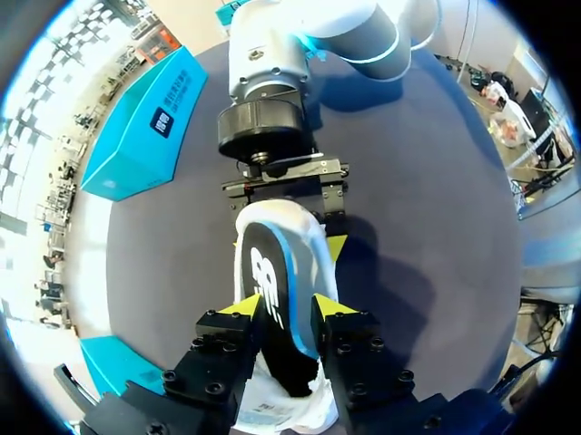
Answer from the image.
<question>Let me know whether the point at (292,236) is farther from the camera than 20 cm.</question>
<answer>no</answer>
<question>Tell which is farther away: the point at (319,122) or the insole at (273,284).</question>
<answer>point at (319,122)</answer>
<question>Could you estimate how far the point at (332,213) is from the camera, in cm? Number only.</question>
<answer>17.8</answer>
